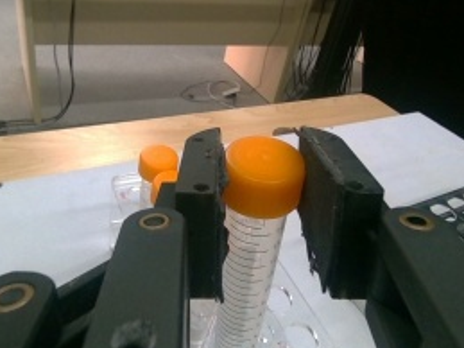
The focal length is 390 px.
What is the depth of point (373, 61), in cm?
146.7
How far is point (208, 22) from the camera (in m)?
1.60
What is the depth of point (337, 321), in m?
0.28
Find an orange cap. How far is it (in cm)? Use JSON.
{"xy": [264, 160], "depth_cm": 10.0}
